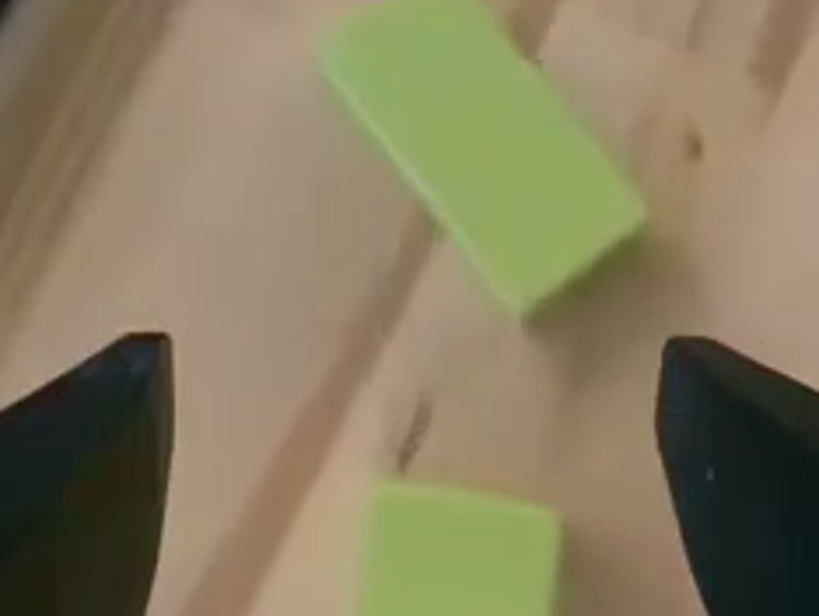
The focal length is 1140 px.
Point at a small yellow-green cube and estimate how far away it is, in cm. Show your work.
Position in the image: (456, 593)
Endpoints: (354, 576), (554, 611)
Apparent size = sqrt((554 - 354)^2 + (611 - 576)^2) = 203 px
Physical size ≈ 3.0 cm
Depth = focal length * physical size / apparent size = 1140 * 3.0 / 203 = 16.8 cm
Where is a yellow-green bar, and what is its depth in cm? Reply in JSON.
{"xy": [481, 187], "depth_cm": 19.6}
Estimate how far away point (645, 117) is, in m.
0.209
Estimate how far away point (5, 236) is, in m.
0.215
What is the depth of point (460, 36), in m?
0.201
